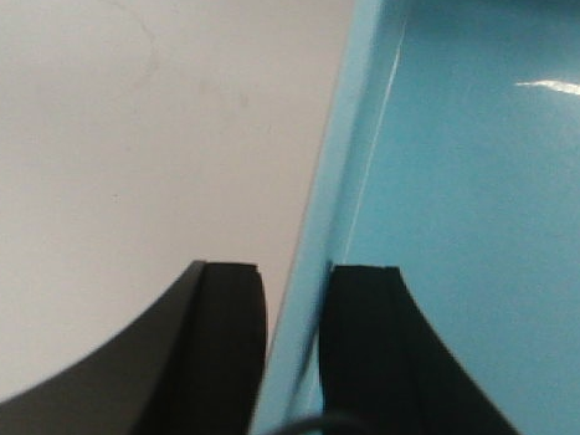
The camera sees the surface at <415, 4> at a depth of 0.177 metres.
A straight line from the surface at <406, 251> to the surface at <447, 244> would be 0.011 metres long.
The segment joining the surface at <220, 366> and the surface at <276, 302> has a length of 0.153 metres.
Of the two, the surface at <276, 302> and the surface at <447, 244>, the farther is the surface at <276, 302>.
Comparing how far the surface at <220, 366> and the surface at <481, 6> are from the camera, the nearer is the surface at <220, 366>.
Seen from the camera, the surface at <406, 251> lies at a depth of 0.171 metres.
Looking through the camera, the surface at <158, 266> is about 0.242 metres away.
